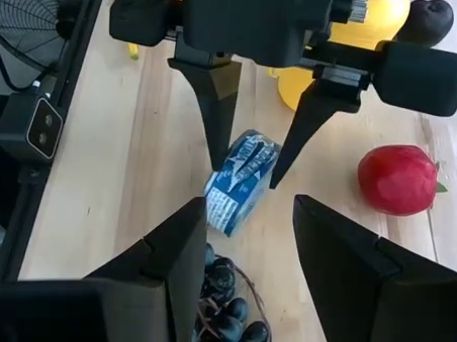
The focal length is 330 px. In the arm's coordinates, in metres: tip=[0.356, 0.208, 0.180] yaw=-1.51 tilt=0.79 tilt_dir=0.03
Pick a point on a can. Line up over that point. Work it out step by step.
Can: pixel (243, 184)
Spot straight below the gripper: (233, 267)
Offset right in the image ≈ 0.005 m
Offset up in the image ≈ 0.052 m
Image right, in the arm's axes = (cos(yaw), sin(yaw)) = (cos(-1.51), sin(-1.51)) = (0.061, -0.998)
Image up, in the arm's axes = (-sin(yaw), cos(yaw)) = (0.998, 0.061)
Move = offset right × image right + offset up × image up = 0.005 × (0.061, -0.998) + 0.052 × (0.998, 0.061) = (0.052, -0.002) m
New position = tip + move = (0.356, 0.208) + (0.052, -0.002) = (0.408, 0.206) m
Distance to move = √(0.052² + (-0.002)²) = 0.052 m
Lined up before moving (within 0.02 m)? 0.052 ≥ 0.02, so no
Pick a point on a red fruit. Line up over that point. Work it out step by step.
Red fruit: pixel (397, 179)
Spot straight below the gripper: (233, 267)
Offset right in the image ≈ 0.135 m
Offset up in the image ≈ 0.070 m
Image right, in the arm's axes = (cos(yaw), sin(yaw)) = (cos(-1.51), sin(-1.51)) = (0.061, -0.998)
Image up, in the arm's axes = (-sin(yaw), cos(yaw)) = (0.998, 0.061)
Move = offset right × image right + offset up × image up = 0.135 × (0.061, -0.998) + 0.070 × (0.998, 0.061) = (0.078, -0.130) m
New position = tip + move = (0.356, 0.208) + (0.078, -0.130) = (0.434, 0.078) m
Distance to move = √(0.078² + (-0.130)²) = 0.152 m
Lined up before moving (within 0.02 m)? 0.152 ≥ 0.02, so no
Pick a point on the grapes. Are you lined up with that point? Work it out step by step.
Grapes: pixel (226, 304)
Spot straight below the gripper: (233, 267)
Offset right in the image ≈ -0.004 m
Offset up in the image ≈ -0.025 m
Image right, in the arm's axes = (cos(yaw), sin(yaw)) = (cos(-1.51), sin(-1.51)) = (0.061, -0.998)
Image up, in the arm's axes = (-sin(yaw), cos(yaw)) = (0.998, 0.061)
Move = offset right × image right + offset up × image up = -0.004 × (0.061, -0.998) + (-0.025) × (0.998, 0.061) = (-0.025, 0.002) m
New position = tip + move = (0.356, 0.208) + (-0.025, 0.002) = (0.331, 0.210) m
Distance to move = √((-0.025)² + 0.002²) = 0.025 m
Lined up (within 0.02 m)? 0.025 ≥ 0.02, so no
